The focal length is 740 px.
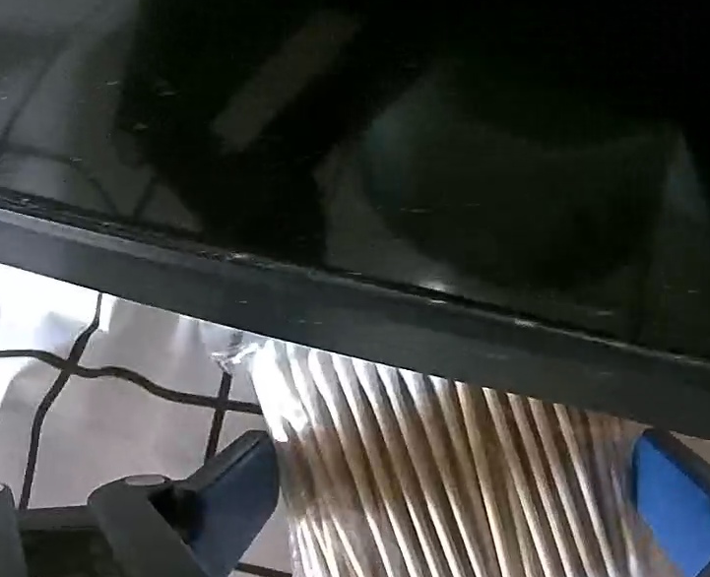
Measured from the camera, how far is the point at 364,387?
135 millimetres

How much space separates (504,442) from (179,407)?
0.076 meters

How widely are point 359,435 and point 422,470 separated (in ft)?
0.044

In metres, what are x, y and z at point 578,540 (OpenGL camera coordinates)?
(0.041, -0.048, -0.130)

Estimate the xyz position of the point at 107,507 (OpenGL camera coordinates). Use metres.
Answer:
(-0.034, -0.029, -0.092)

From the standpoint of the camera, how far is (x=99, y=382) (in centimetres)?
16.7

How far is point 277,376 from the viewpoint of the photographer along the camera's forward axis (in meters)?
0.139

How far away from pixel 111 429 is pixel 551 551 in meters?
0.101

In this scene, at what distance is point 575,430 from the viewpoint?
0.129 m

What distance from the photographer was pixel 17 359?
17.6 cm

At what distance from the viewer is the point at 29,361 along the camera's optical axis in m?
0.174

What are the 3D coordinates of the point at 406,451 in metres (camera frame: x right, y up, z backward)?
(0.009, -0.030, -0.135)

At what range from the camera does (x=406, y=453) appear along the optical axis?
134mm

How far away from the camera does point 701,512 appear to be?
0.322 feet

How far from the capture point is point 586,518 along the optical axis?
129mm
